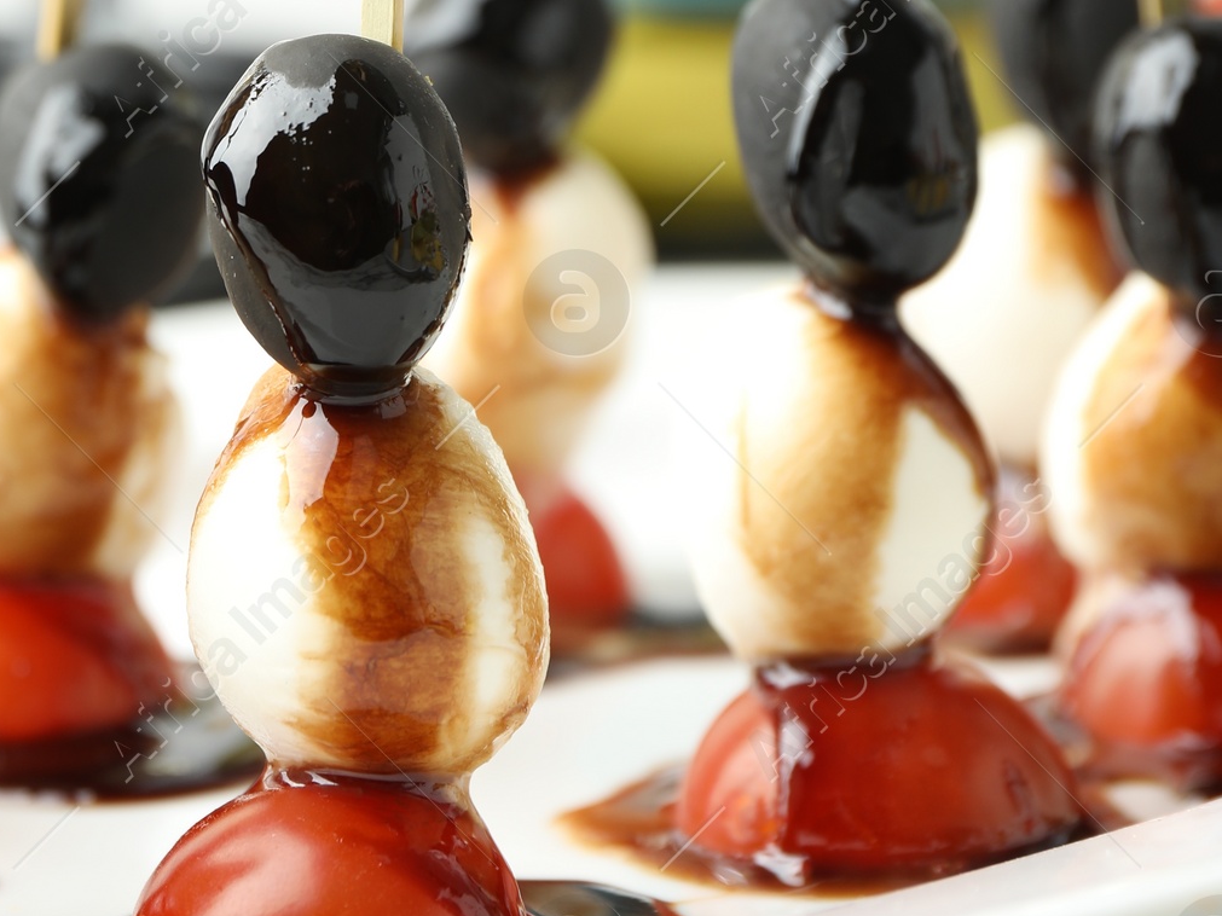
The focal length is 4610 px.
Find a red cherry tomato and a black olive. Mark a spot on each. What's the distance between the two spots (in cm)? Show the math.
Red cherry tomato: at (330, 892), depth ≈ 28.6 cm
Black olive: at (339, 210), depth ≈ 28.2 cm
Offset across the image ≈ 4.3 cm
Depth offset = 28.6 − 28.2 = 0.4 cm
Straight-line distance = √(offset across the image² + depth offset²) = √(4.3² + 0.4²) = 4.3 cm
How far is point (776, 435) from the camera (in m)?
0.32
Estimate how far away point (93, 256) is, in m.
0.35
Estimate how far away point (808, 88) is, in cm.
31.9
